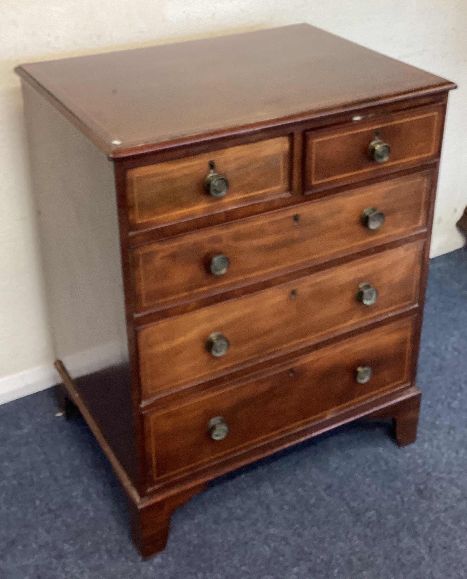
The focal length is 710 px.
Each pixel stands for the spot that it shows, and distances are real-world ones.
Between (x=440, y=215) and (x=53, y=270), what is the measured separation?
55.6 inches

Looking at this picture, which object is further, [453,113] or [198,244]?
[453,113]

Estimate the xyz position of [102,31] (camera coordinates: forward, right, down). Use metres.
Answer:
(1.59, -0.29, -0.57)

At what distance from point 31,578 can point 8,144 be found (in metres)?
0.94

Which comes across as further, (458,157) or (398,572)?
(458,157)

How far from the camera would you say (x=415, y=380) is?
5.97ft

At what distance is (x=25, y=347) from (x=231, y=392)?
0.70 meters

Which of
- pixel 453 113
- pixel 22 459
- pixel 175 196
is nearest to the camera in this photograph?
pixel 175 196

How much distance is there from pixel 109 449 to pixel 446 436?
2.77 ft

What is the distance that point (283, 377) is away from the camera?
58.9 inches

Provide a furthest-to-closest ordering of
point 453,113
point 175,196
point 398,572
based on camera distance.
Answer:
point 453,113, point 398,572, point 175,196

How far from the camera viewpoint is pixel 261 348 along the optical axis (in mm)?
1429

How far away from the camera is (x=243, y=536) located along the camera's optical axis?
5.08ft

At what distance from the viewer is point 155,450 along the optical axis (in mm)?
1404

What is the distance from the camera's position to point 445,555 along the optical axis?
4.94ft

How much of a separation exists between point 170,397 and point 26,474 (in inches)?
22.1

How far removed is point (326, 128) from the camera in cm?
124

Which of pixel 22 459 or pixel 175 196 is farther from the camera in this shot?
pixel 22 459

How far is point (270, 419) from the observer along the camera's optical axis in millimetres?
1534

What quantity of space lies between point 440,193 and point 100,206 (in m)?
1.53

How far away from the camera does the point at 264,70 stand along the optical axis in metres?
1.39

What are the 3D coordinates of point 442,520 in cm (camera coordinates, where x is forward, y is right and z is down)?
(158, 46, 51)

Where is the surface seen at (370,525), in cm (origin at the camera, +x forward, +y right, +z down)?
(157, 30, 52)
